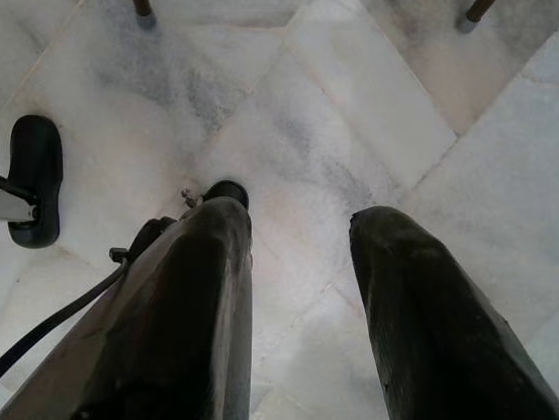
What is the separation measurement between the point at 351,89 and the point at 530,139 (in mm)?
309

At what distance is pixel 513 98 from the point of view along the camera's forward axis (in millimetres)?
652

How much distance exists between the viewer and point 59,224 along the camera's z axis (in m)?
0.63

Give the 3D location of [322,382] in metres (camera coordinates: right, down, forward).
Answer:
(0.074, 0.294, 0.706)

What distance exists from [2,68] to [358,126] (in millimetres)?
552

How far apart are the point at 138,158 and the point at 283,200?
0.777 feet

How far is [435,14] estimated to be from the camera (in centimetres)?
62.1

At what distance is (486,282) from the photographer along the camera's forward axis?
0.70m

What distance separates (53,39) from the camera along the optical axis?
1.940 ft

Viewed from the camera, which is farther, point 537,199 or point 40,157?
point 537,199

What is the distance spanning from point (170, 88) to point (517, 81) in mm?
551

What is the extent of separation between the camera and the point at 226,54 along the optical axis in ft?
2.00

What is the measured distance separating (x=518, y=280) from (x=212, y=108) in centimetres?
59.0

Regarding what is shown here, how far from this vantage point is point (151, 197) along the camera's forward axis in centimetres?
63.7

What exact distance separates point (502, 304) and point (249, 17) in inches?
25.00

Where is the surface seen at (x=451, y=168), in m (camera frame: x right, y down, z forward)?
(0.279, -0.068, 0.662)

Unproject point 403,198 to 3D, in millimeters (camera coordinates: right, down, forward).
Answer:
(202, -19, 664)

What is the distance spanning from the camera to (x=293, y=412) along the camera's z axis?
0.71m

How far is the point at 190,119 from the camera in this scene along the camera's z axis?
0.62 metres
